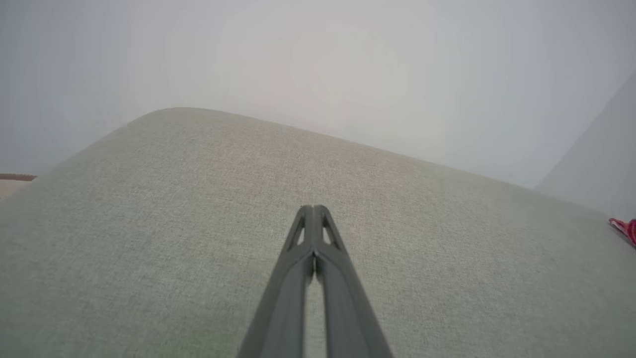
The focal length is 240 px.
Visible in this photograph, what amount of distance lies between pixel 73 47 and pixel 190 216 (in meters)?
0.60

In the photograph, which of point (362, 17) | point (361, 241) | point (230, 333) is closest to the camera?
point (230, 333)

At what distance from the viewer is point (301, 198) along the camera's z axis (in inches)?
10.45

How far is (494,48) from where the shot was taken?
0.51 metres

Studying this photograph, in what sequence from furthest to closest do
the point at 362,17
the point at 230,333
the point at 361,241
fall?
the point at 362,17 > the point at 361,241 > the point at 230,333

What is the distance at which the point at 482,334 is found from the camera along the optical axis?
0.620 ft

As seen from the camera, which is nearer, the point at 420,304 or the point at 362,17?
the point at 420,304

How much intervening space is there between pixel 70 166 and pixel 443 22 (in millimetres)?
642

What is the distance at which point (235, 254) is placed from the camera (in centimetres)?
20.1

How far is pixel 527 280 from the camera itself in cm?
23.3

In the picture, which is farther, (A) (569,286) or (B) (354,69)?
(B) (354,69)

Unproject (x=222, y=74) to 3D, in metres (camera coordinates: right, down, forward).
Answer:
(-0.215, -0.222, 0.555)

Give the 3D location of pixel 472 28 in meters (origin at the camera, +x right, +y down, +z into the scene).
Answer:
(0.322, -0.295, 0.487)

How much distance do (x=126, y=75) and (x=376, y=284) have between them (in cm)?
68.2

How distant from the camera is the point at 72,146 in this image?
0.65m

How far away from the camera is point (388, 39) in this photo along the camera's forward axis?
1.666ft

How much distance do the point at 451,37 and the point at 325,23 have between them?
26.5cm

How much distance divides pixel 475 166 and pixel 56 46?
1.08 m

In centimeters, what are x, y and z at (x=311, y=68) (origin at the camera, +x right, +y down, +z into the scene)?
(-1.0, -23.1, 54.6)

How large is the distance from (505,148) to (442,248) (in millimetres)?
583

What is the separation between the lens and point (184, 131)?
338 millimetres

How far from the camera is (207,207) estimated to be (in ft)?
0.76

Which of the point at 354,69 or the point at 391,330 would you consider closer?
the point at 391,330
